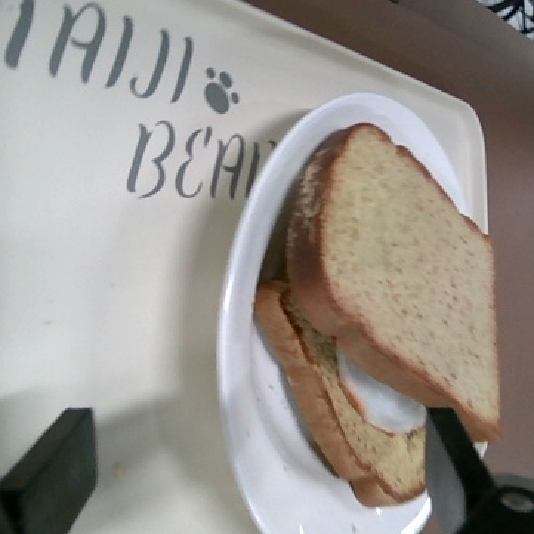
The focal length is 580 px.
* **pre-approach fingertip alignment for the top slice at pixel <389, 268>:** 4.9 centimeters to the right, then 2.9 centimeters up.
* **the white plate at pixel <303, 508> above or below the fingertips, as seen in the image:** Below.
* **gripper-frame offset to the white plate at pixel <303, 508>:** 1.3 centimeters to the right, then 8.3 centimeters down, then 8.6 centimeters forward.
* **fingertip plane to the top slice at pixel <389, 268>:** 7.9 centimeters.
